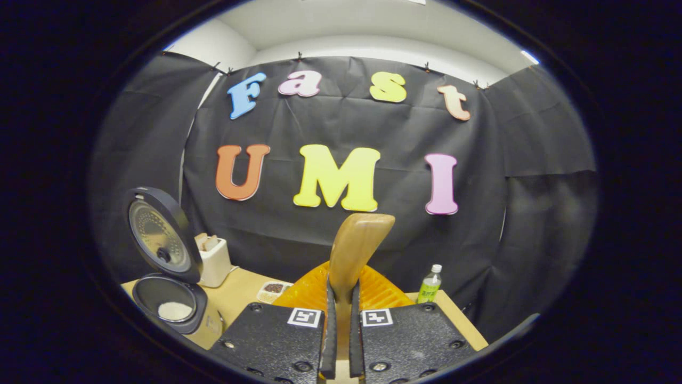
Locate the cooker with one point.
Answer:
[165,314]

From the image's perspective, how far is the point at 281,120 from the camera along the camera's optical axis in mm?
741

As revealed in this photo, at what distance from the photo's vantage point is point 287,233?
0.706 m

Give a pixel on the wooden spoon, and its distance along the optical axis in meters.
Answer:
[357,246], 0.094 meters

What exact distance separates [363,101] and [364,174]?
17.37 inches

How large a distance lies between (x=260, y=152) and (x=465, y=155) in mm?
1000

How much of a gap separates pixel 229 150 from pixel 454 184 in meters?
1.103

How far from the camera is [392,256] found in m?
0.682

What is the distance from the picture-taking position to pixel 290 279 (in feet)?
2.268

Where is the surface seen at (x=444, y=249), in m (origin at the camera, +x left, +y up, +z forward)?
(-0.485, -0.287, 0.656)

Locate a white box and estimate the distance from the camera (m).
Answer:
(213, 261), 0.432 m

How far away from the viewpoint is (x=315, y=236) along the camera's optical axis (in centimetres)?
71.0

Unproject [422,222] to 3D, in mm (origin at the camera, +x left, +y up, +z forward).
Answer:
(-354, -129, 672)

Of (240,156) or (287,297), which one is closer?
(287,297)

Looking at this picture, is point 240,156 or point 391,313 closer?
point 391,313

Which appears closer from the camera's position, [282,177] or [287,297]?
[287,297]

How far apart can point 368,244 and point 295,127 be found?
0.809 metres

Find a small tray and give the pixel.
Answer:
(272,288)

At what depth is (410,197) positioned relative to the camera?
69.0cm

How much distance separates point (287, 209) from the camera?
0.723 m

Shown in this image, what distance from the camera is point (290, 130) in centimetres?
74.7
